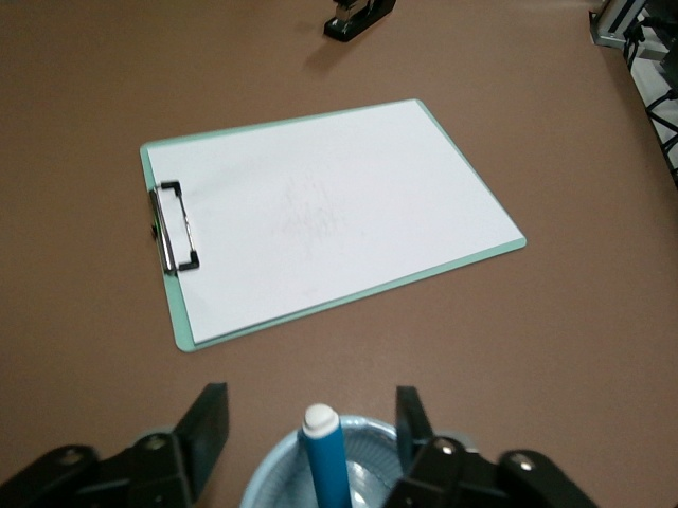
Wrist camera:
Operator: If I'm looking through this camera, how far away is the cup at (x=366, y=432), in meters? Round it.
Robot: ~0.18 meters
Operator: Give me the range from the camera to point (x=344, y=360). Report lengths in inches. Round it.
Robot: ~12 inches
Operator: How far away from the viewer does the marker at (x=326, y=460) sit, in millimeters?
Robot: ~162 millimeters
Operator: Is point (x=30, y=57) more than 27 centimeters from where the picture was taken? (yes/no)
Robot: Yes
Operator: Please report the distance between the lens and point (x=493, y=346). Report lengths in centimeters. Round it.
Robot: ~31 centimeters
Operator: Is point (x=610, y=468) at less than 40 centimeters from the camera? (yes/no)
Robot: Yes
